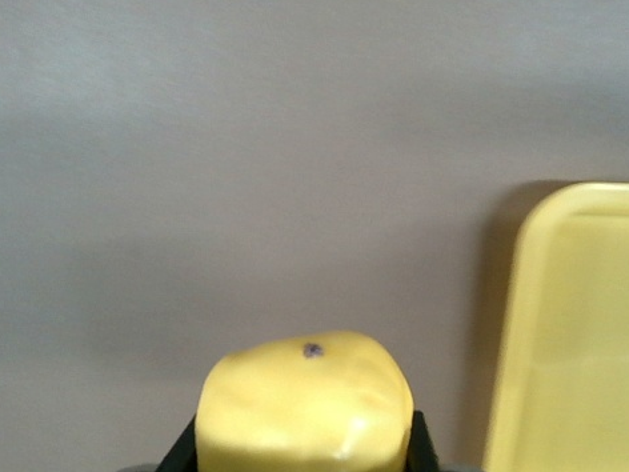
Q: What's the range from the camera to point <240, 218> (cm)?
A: ~30.0 centimetres
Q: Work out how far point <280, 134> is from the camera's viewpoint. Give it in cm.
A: ~28.5 centimetres
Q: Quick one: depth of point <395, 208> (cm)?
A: ~29.2 centimetres
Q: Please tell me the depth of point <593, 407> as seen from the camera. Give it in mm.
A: ~309 millimetres
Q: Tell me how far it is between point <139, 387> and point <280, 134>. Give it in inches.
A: ~7.3 inches
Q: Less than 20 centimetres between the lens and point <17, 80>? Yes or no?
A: no
